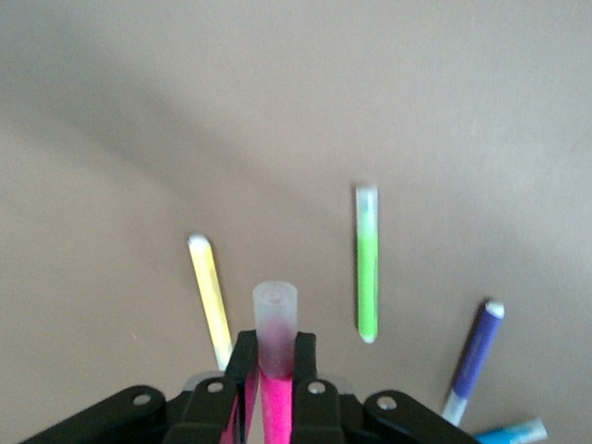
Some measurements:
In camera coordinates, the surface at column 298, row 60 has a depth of 27 cm.
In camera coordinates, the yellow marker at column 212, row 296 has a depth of 33 cm.
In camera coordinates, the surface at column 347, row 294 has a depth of 34 cm.
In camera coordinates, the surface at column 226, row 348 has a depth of 36 cm.
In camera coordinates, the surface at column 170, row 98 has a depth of 28 cm.
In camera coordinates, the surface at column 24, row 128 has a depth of 30 cm.
